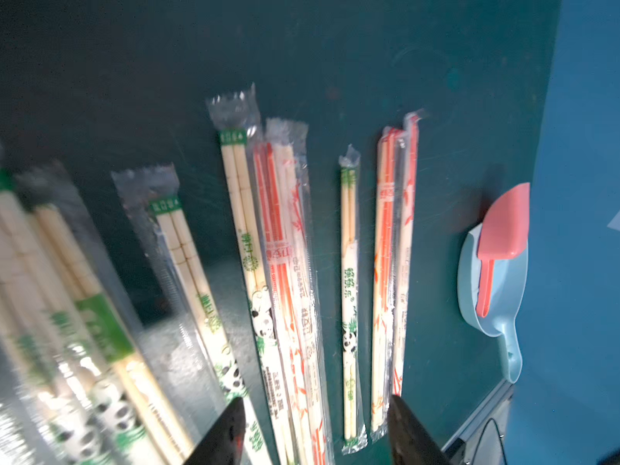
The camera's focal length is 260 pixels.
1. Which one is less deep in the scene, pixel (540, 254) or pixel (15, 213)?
Pixel (15, 213)
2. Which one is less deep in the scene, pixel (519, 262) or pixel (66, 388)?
Pixel (66, 388)
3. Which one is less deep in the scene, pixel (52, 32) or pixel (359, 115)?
Pixel (52, 32)
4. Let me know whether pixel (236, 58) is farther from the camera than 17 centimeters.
No
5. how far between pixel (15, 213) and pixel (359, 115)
15.5 centimeters
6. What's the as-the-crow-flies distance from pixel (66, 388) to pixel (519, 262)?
41.5 centimeters
